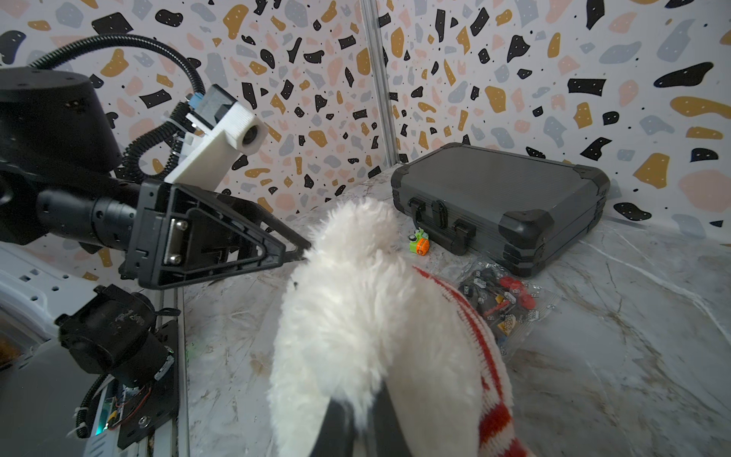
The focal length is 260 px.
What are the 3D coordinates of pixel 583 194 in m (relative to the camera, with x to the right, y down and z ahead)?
(0.333, -0.044, 0.382)

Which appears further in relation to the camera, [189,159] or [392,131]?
[392,131]

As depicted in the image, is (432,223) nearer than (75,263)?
Yes

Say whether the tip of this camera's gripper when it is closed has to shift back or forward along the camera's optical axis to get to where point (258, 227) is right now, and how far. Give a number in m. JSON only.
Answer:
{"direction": "forward", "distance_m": 0.086}

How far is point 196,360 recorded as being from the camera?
0.422 m

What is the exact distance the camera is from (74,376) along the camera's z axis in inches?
17.84

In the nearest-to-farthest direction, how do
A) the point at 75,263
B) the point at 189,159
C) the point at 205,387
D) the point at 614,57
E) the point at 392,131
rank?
the point at 189,159 → the point at 205,387 → the point at 614,57 → the point at 75,263 → the point at 392,131

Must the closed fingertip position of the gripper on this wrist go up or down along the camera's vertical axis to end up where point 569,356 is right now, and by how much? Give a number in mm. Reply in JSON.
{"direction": "down", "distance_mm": 92}

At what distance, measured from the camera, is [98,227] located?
199mm

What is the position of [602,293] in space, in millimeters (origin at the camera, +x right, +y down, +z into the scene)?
(333, 86, 352)

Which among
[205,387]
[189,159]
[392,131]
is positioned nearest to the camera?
[189,159]

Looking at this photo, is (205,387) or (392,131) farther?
(392,131)

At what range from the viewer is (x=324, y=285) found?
0.093 metres

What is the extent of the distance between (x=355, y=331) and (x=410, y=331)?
19mm

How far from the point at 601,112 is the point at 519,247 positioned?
0.297m

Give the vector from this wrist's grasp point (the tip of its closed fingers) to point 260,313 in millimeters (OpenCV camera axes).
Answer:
(-182, 101, 378)

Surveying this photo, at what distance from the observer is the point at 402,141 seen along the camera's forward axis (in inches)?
34.81

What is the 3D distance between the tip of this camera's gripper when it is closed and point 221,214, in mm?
135

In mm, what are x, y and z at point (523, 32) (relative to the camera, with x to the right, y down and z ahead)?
(309, -339, 484)

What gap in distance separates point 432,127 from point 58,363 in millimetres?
975

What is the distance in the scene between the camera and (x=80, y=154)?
184mm

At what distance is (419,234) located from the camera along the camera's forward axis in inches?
19.76

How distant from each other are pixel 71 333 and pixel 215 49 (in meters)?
0.580

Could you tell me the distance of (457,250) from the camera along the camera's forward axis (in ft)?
1.508

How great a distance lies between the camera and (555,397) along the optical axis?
0.273 meters

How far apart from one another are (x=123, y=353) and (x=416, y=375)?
1.476ft

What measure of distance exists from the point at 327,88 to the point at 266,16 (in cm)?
21.1
